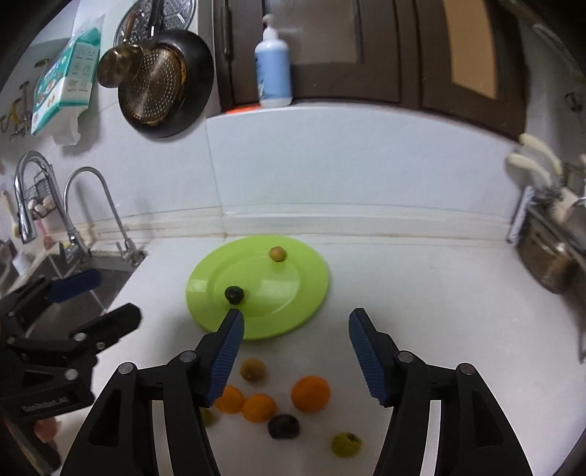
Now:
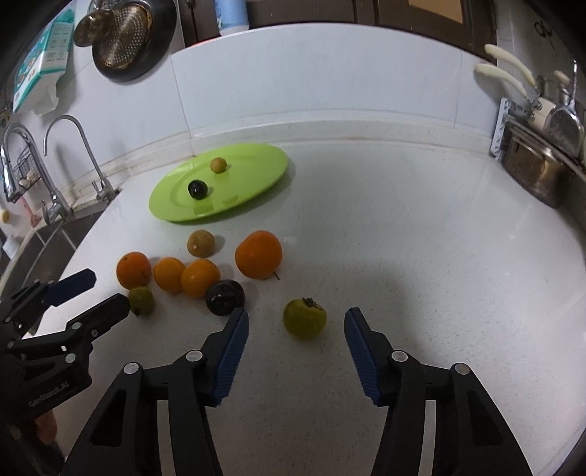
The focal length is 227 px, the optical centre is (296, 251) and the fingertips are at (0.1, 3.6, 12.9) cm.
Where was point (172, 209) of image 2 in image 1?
[206, 303]
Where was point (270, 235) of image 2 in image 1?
[320, 382]
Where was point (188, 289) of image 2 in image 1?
[250, 418]
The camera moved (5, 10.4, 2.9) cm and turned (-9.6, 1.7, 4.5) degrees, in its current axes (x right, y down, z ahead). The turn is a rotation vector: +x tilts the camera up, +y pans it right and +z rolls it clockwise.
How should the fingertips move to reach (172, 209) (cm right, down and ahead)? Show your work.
Same point in image 1: (206, 303)
Lens distortion: too large to triangulate
Depth by eye ≈ 26.8 cm
Right of the camera ≈ -16.6 cm
Down from the camera ≈ -5.6 cm
Offset = (right, down, depth) − fingertips = (-16.6, -5.6, 26.8) − (0.1, 3.6, 12.9) = (-16.7, -9.2, 13.9) cm
Between the fingers? no
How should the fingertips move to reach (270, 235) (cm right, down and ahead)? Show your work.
Same point in image 1: (320, 382)
Lens distortion: too large to triangulate
Depth by eye ≈ 18.1 cm
Right of the camera = (x − centre x) × depth / focal length = (270 − 296) × 18.1 / 227 = -2.1 cm
Down from the camera = (y − centre y) × depth / focal length = (235 − 251) × 18.1 / 227 = -1.3 cm
Offset = (right, down, depth) − fingertips = (-2.1, -1.3, 18.1) − (0.1, 3.6, 12.9) = (-2.2, -4.9, 5.2) cm
Between the fingers? no
